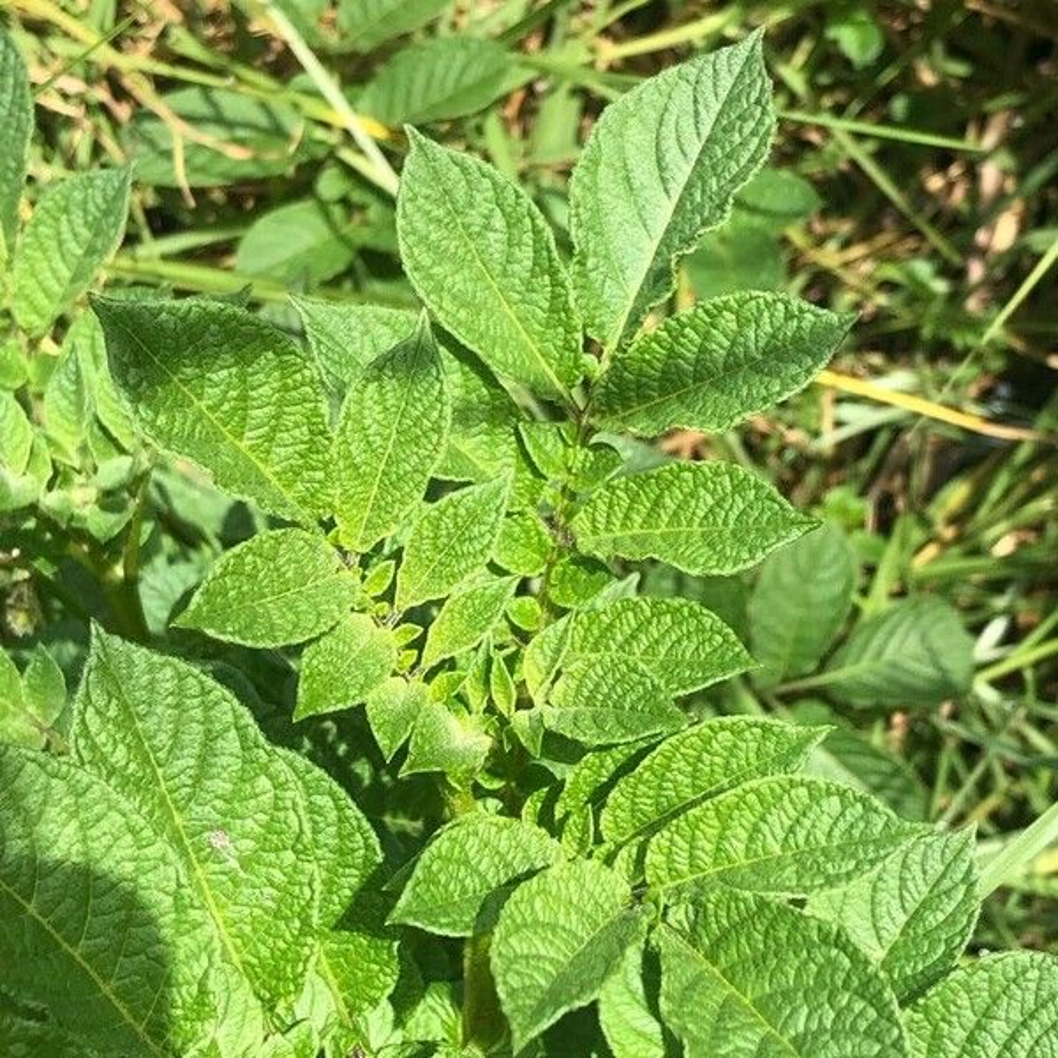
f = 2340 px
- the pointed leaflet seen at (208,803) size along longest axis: 0.068 m.
